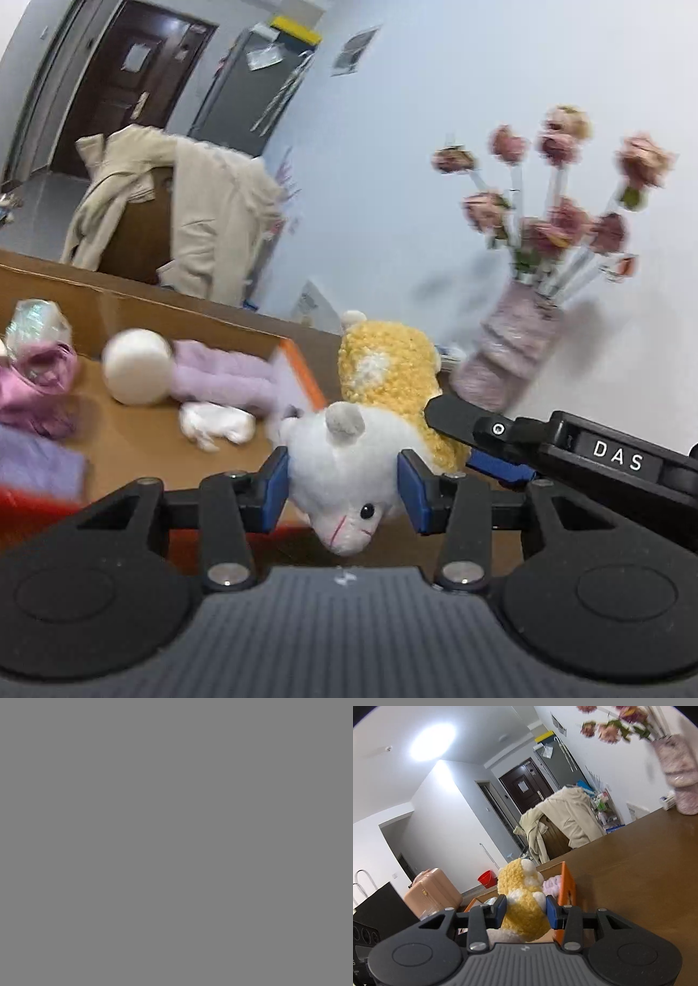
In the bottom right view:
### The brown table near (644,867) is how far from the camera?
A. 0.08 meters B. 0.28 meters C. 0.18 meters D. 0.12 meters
B.

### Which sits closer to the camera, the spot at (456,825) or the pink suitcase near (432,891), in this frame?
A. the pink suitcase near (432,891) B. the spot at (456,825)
A.

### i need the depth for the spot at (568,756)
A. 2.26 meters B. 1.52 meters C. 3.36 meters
A.

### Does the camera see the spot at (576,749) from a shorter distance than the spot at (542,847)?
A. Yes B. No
B.

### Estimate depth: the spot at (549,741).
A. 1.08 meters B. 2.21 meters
B.

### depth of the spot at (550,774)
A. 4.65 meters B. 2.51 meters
B.

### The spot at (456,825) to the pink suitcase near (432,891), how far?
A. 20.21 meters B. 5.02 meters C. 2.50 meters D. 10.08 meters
C.

